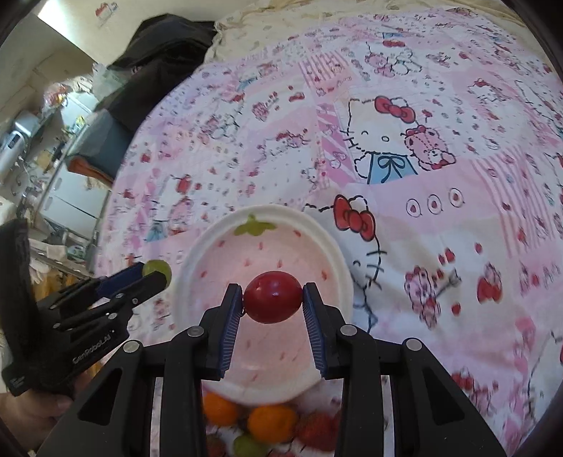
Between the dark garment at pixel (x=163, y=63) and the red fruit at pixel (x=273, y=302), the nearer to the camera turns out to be the red fruit.
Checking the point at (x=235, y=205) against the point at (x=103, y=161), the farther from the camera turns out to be the point at (x=103, y=161).
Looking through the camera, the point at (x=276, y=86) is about 33.8 cm away.
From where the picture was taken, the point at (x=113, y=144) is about 41.2 cm away.
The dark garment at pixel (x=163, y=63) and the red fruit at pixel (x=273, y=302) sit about 102.0 cm from each other.
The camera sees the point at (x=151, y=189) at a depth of 34.9 cm.
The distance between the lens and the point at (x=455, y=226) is 14.1 cm.
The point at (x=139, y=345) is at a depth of 5.9 cm.
